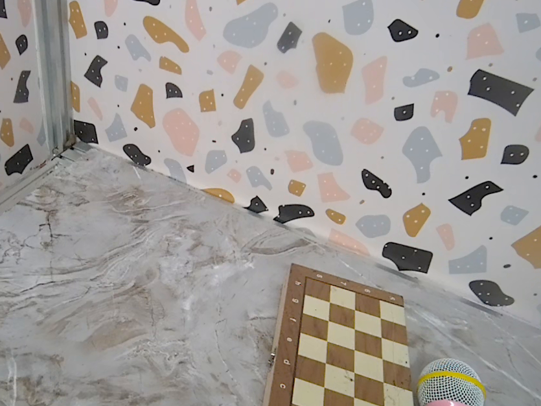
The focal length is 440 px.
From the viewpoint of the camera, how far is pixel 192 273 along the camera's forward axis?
0.481 m

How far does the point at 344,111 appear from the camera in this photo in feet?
1.829

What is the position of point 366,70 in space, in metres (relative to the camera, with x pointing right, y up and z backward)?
(0.093, 0.125, -0.534)

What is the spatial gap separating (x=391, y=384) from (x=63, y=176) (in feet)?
1.494

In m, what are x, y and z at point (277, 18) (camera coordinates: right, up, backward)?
(0.000, 0.183, -0.534)

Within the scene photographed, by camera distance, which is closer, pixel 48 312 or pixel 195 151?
pixel 48 312

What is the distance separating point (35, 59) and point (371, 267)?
20.30 inches

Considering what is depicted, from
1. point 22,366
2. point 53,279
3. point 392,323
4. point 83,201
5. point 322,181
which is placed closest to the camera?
point 22,366

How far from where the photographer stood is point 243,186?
0.633 m

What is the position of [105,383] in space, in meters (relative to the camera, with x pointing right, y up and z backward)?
(-0.143, -0.148, -0.345)

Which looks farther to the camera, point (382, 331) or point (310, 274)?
point (310, 274)

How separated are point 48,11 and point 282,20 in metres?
0.303

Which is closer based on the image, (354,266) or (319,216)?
(354,266)

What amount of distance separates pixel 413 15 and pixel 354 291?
256 millimetres

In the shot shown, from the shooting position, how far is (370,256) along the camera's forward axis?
0.618 metres

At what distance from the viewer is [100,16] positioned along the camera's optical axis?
583 millimetres

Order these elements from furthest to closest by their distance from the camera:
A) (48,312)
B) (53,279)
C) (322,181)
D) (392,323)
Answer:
1. (322,181)
2. (392,323)
3. (53,279)
4. (48,312)

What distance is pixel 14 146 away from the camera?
1.926 feet

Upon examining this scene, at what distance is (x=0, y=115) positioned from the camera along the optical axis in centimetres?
54.9

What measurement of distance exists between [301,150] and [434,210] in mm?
166

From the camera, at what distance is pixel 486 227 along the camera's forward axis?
1.865ft

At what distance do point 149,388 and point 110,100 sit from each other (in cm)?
42.2

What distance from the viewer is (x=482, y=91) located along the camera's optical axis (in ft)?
1.693
